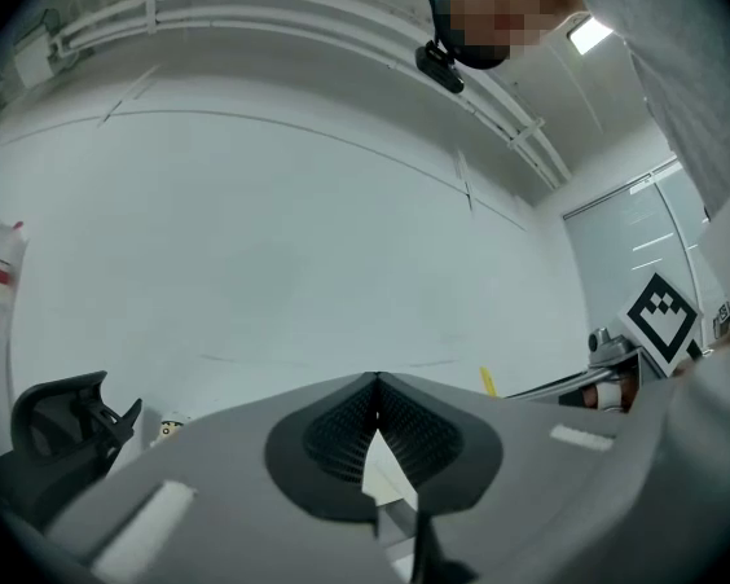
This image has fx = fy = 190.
- Is the point at (x=199, y=354) less than 30 cm out from the lens?
[A] Yes [B] No
- [B]
- Of the point at (x=464, y=197) and the point at (x=242, y=115), which has the smaller depth?
[A] the point at (x=464, y=197) [B] the point at (x=242, y=115)
- [B]
- Is the point at (x=515, y=250) less than 60 cm away from where the picture was taken?
[A] No [B] Yes
- [A]
- Is the point at (x=285, y=330) further back in the scene than the point at (x=517, y=346)?
[A] Yes [B] No
- [B]
